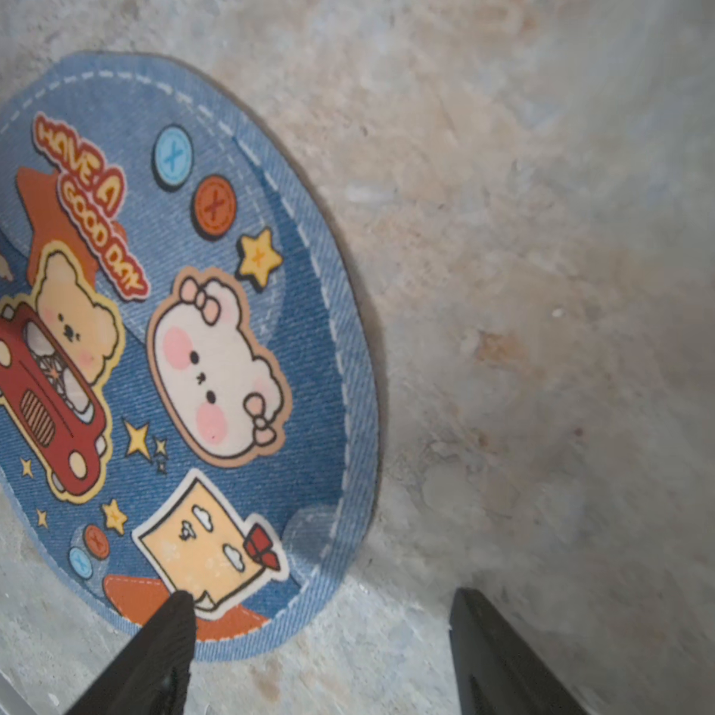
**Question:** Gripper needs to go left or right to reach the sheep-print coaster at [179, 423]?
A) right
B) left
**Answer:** B

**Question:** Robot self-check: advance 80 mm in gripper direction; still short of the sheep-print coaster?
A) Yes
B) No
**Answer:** B

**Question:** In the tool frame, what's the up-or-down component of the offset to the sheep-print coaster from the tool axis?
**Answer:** Up by 19 mm.

